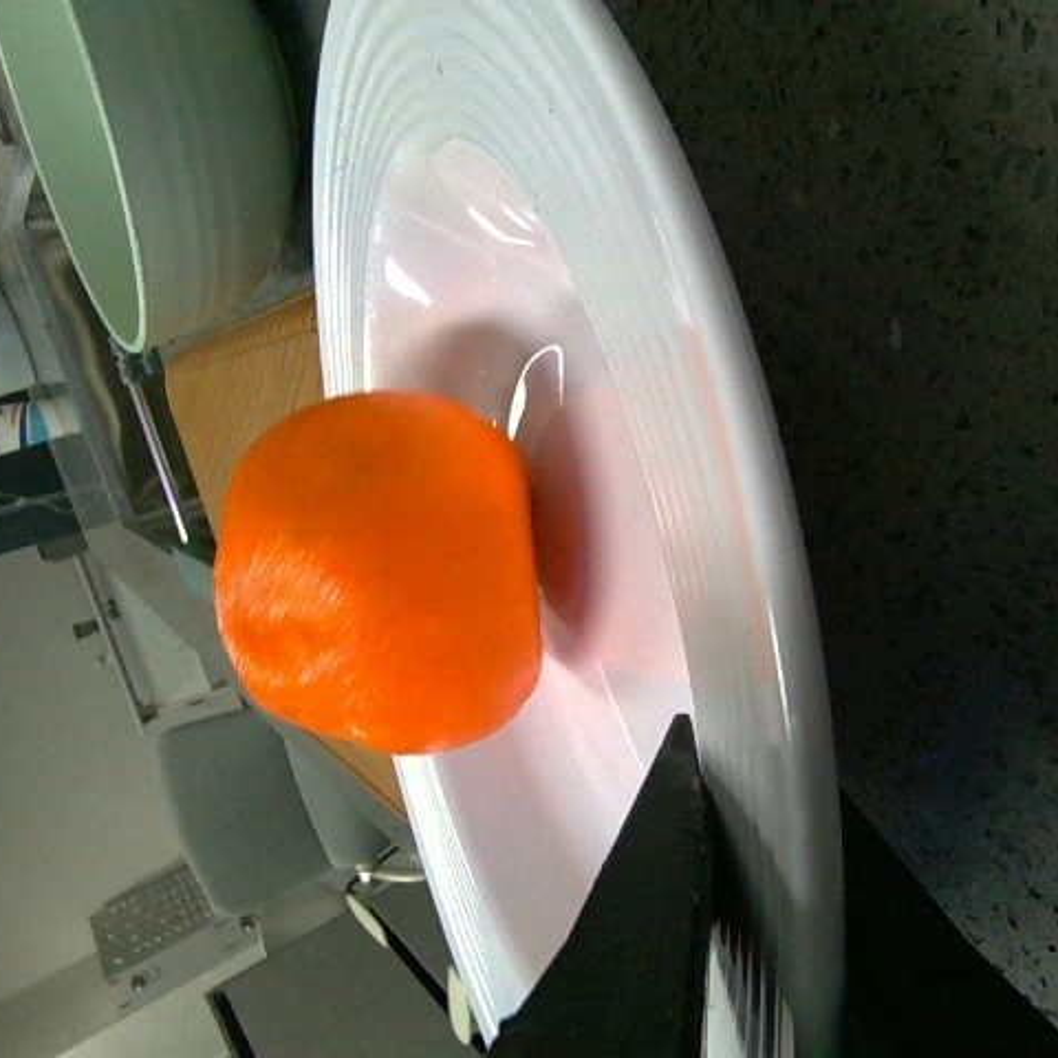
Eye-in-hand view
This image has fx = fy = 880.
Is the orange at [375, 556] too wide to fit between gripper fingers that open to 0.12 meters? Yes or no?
no
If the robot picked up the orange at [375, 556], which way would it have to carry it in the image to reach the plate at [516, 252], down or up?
up
